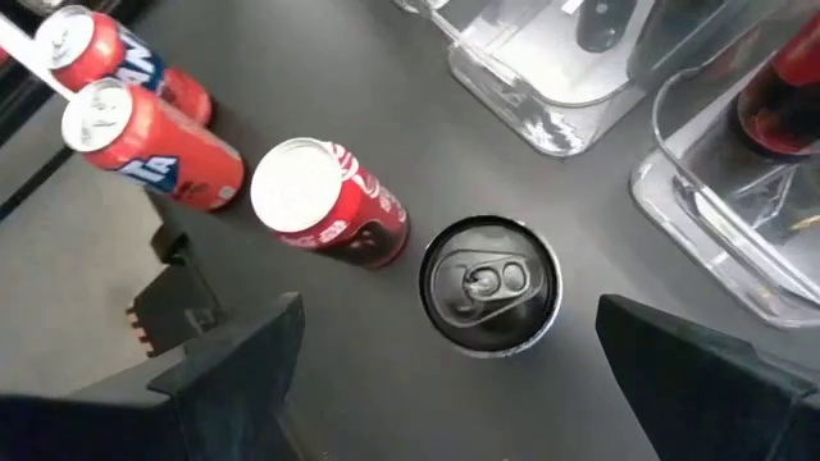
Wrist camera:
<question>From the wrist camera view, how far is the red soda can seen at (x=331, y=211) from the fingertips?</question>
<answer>12.8 centimetres</answer>
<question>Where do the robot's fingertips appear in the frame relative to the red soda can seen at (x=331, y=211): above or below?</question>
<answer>below</answer>
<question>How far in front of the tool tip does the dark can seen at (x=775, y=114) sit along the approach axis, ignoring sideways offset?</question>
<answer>16.0 centimetres</answer>
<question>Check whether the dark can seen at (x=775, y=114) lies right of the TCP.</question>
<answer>yep</answer>
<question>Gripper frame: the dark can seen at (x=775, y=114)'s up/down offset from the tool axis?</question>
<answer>3.6 centimetres up</answer>
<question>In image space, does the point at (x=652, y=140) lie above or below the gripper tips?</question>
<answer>above</answer>
